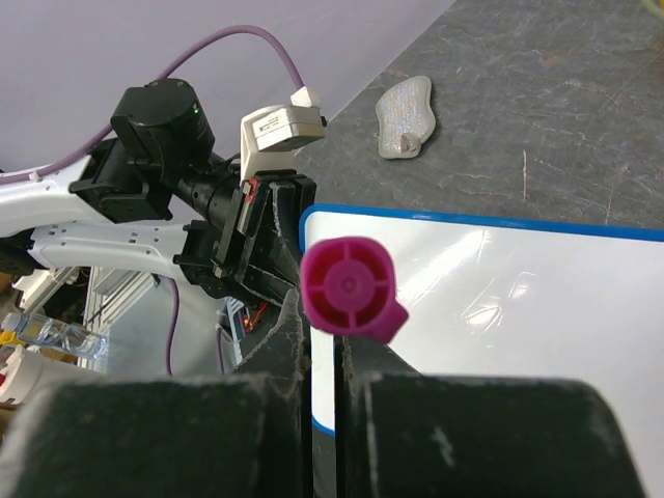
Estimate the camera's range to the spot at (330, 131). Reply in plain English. The spot at (330, 131) appears at a camera distance of 717 mm.
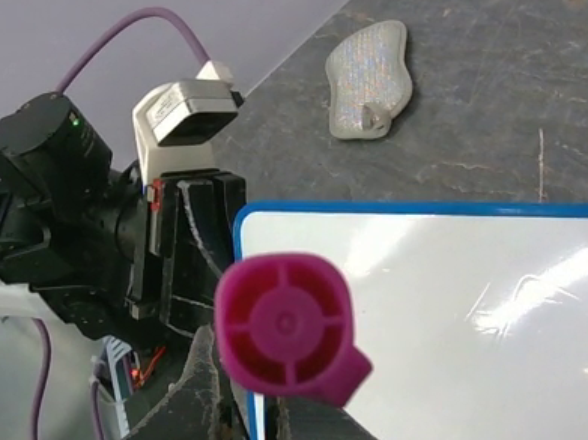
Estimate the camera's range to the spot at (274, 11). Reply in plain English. The spot at (274, 11) appears at a camera distance of 773 mm.
